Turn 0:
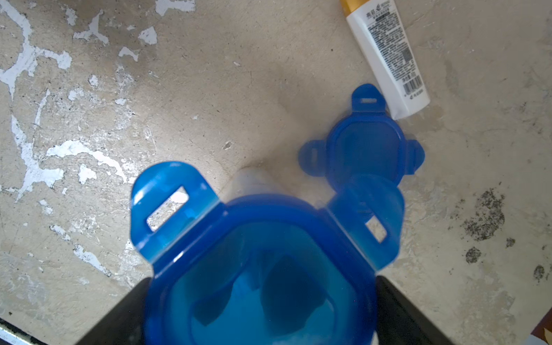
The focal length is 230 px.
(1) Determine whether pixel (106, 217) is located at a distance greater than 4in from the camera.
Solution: Yes.
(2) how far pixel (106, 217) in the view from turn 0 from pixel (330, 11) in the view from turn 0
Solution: 10.8in.
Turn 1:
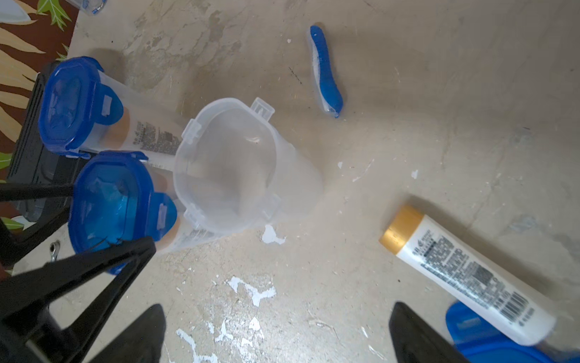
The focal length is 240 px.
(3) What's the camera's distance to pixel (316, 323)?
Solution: 10.1in.
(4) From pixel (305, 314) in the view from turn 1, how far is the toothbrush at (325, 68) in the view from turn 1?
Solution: 10.0in.
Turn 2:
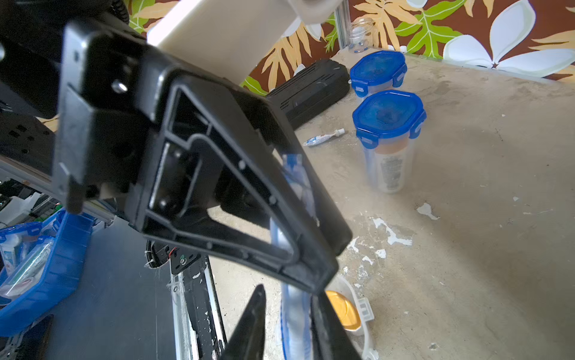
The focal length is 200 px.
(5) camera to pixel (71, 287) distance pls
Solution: 21.1in.
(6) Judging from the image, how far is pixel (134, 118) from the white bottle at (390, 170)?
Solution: 12.7in.
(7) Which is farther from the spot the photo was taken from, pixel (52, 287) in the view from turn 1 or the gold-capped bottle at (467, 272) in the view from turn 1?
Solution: The gold-capped bottle at (467, 272) in the view from turn 1.
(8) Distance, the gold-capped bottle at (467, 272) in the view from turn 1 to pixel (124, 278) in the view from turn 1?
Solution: 9.9in.
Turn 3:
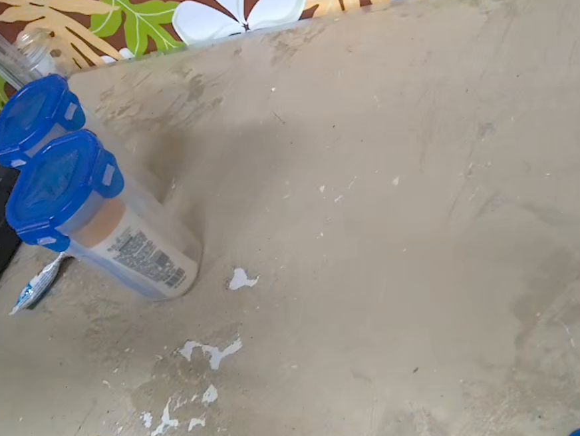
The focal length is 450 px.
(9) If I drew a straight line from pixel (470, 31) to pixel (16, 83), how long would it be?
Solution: 31.4in.
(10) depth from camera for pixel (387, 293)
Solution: 13.6in.
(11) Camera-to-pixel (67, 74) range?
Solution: 31.6in.
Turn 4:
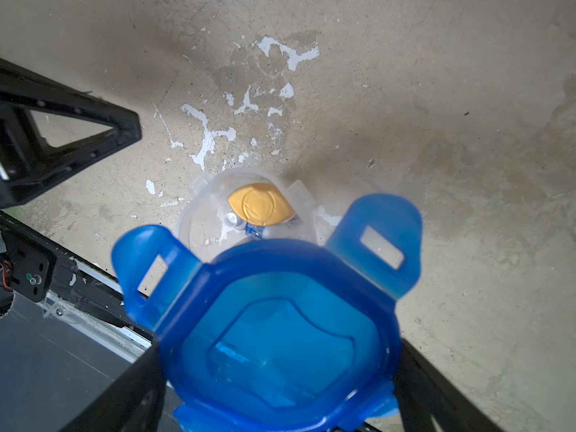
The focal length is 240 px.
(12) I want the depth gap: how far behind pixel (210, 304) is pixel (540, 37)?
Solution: 5.5in.
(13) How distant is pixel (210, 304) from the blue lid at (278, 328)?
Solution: 1.0in.
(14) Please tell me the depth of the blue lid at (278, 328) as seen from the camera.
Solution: 3.3in.
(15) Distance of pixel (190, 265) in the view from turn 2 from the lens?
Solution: 17.6in.
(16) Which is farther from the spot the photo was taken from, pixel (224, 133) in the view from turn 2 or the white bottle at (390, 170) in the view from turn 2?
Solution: The white bottle at (390, 170) in the view from turn 2.
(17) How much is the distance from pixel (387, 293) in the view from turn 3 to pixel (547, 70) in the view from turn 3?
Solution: 9.1in.
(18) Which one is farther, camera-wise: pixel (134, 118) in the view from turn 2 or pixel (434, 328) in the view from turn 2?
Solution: Pixel (434, 328) in the view from turn 2.
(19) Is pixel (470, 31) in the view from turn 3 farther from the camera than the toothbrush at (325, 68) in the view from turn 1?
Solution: Yes.
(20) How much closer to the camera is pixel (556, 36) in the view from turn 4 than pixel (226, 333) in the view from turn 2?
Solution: 4.8in.
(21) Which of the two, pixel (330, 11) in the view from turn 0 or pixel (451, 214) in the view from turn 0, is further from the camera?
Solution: Pixel (451, 214) in the view from turn 0.
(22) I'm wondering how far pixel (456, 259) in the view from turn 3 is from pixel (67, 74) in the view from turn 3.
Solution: 28.7in.
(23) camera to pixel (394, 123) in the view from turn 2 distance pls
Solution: 10.2in.
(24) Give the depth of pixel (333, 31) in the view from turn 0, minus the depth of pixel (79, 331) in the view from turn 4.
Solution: -4.2in.
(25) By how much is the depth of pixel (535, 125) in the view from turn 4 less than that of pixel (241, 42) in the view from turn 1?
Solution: 4.0in.
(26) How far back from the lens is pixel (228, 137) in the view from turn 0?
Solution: 8.6in.
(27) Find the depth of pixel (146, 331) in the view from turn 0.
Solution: 3.2in.
